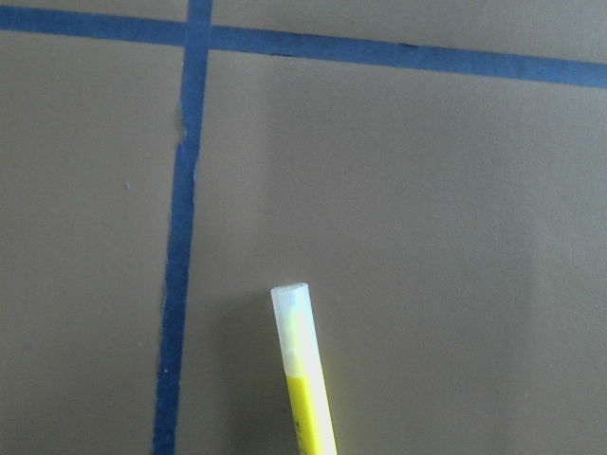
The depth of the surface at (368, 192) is 19 cm.
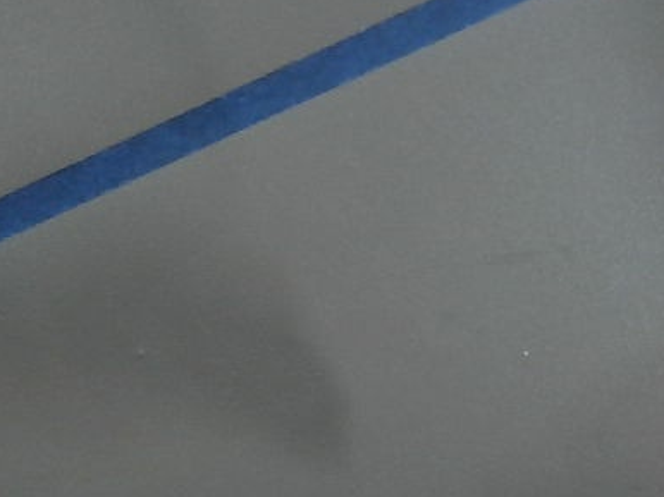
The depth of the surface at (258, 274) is 21 cm.
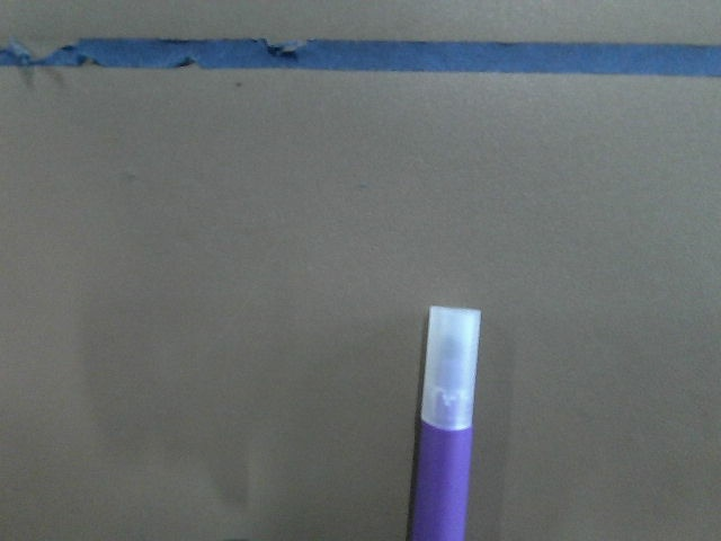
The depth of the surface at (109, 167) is 18 cm.
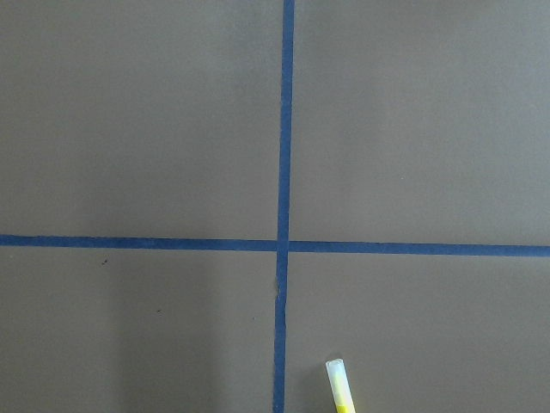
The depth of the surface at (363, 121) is 37 cm.
